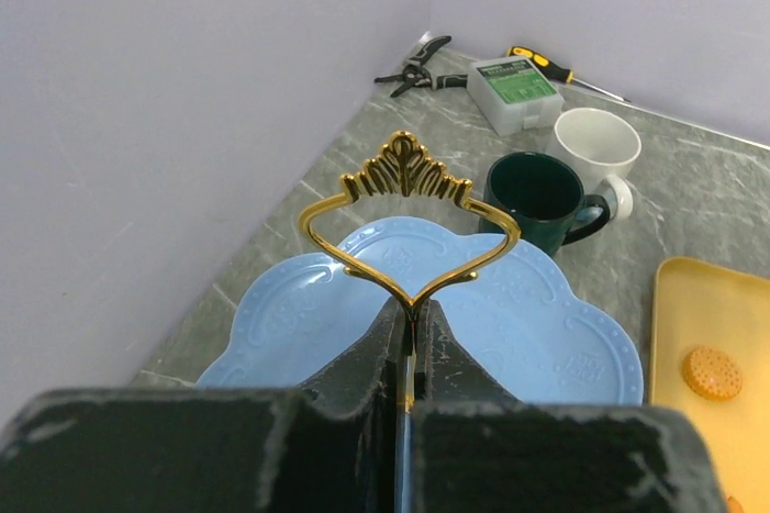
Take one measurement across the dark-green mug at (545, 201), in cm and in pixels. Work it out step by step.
Actual span ≈ 11.9 cm
Opposite edges: (499, 159), (584, 237)
Span in pixels = √((584 - 499)² + (237 - 159)²) = 115 px
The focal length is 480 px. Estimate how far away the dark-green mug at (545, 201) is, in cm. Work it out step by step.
Depth = focal length × actual span / span in pixels = 480 × 11.9 / 115 = 49.7 cm
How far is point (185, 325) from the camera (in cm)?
41.1
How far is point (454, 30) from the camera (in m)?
0.741
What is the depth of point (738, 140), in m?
0.637
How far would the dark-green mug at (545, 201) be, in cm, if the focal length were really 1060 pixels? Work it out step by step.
Depth = focal length × actual span / span in pixels = 1060 × 11.9 / 115 = 109.7 cm
